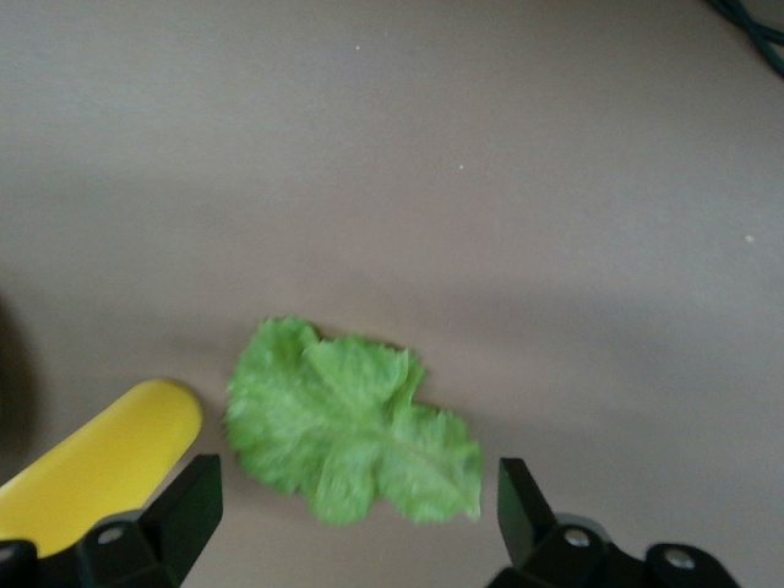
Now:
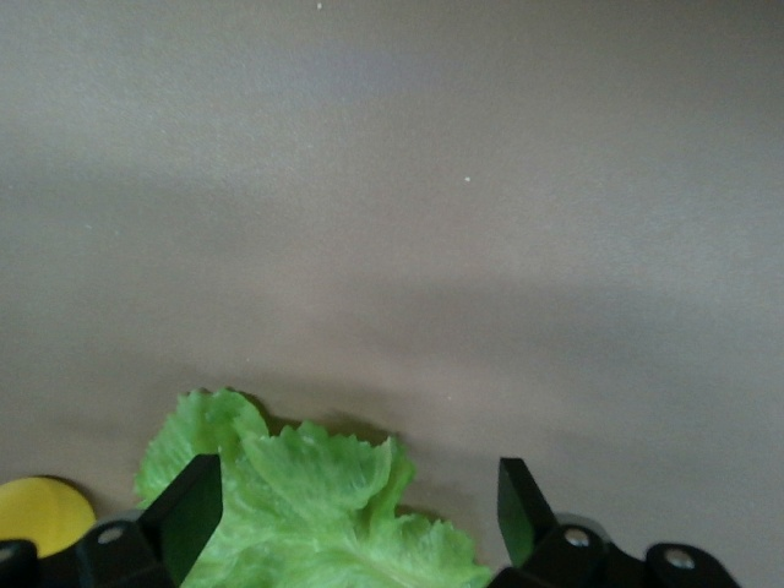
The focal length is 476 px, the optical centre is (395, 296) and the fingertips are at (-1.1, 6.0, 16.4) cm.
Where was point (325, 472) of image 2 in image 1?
[363, 370]
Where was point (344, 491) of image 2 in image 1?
[376, 385]
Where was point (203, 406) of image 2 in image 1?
[277, 328]
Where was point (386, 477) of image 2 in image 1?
[405, 376]
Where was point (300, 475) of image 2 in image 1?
[346, 372]
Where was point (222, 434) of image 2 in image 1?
[291, 347]
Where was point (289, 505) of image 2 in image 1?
[338, 395]
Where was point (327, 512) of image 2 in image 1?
[364, 401]
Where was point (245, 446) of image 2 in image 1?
[307, 353]
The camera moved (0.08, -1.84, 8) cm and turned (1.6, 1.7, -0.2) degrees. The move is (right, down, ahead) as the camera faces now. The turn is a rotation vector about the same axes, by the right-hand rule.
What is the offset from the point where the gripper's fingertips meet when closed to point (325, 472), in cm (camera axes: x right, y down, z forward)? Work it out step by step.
Same point in image 1: (363, 370)
Lens distortion: small
With the camera's turn undone = (363, 370) rotated by (-1.6, -1.7, 0.2) degrees = (348, 384)
Disparity in y = 384 - 472 = -88 px
Pixels from centre = 384 - 296 = 88 px
Depth = (focal length · move down - pixels from centre · move ahead) / disparity = (476 · (-1.84) - 88 · 8) / (-88) = (-875.84 - 704) / (-88) = -1579.84 / (-88) = 18.0 cm
Right of the camera = (x - centre x) · depth / focal length = (325 - 395) · 18.0 / 476 = -2.6 cm
Down from the camera = (y - centre y) · depth / focal length = (472 - 296) · 18.0 / 476 = 6.7 cm
Offset = (right, down, depth) - fingertips = (-2.6, 6.7, 18.0) - (-1.1, 6.0, 16.4) = (-1.5, 0.7, 1.6) cm
Between the fingers? no
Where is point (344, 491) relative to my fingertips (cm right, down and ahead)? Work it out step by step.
Same point in image 1: (376, 385)
Lens distortion: small
With the camera's turn undone = (376, 385) rotated by (-1.6, -1.7, 0.2) degrees = (361, 399)
Disparity in y = 399 - 491 = -92 px
Pixels from centre = 399 - 296 = 103 px
Depth = (focal length · move down - pixels from centre · move ahead) / disparity = (476 · (-1.84) - 103 · 8) / (-92) = (-875.84 - 824) / (-92) = -1699.84 / (-92) = 18.5 cm
Right of the camera = (x - centre x) · depth / focal length = (344 - 395) · 18.5 / 476 = -2.0 cm
Down from the camera = (y - centre y) · depth / focal length = (491 - 296) · 18.5 / 476 = 7.6 cm
Offset = (right, down, depth) - fingertips = (-2.0, 7.6, 18.5) - (-1.1, 6.0, 16.4) = (-0.9, 1.6, 2.1) cm
Between the fingers? no
